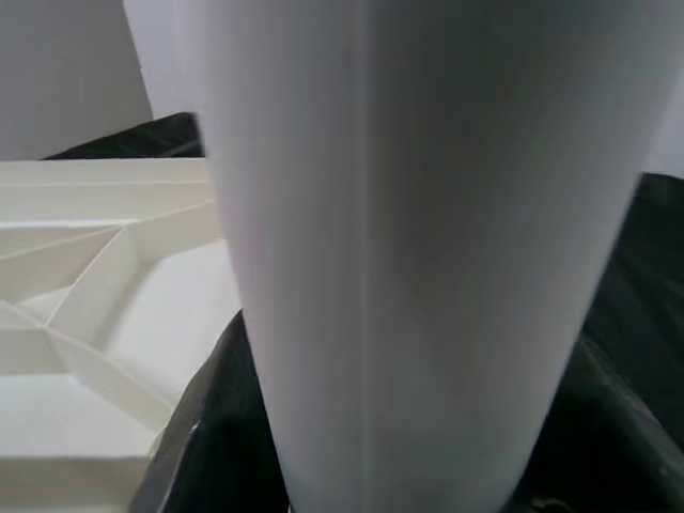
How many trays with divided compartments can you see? One
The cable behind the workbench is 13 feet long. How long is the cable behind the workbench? 13 feet
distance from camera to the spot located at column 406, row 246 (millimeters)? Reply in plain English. The z-distance from the camera to the spot located at column 406, row 246 is 49 mm.
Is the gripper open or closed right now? I can't tell, because no gripper fingers are clearly visible.
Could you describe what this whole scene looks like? A smooth, pale grey object that narrows toward the bottom fills the middle of the view, very close to the camera. To its left is a cream-white tray with angled dividers, and dark, slightly shiny material lies around and behind it. Plain pale grey surfaces fill the background at the top.
